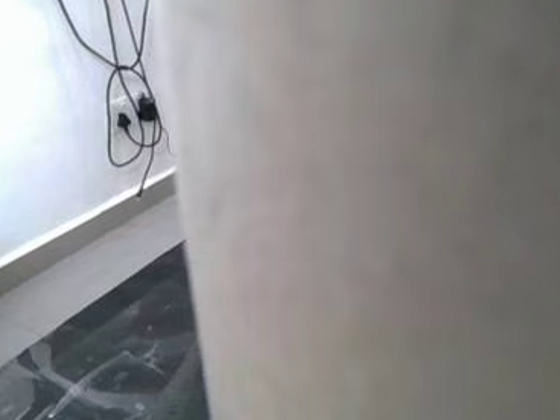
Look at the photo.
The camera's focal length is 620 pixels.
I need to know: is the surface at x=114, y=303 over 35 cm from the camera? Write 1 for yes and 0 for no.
0

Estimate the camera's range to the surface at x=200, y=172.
About 5.7 cm.

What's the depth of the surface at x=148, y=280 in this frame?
It's about 28.9 cm away.

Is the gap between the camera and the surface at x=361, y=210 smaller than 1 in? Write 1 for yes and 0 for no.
0

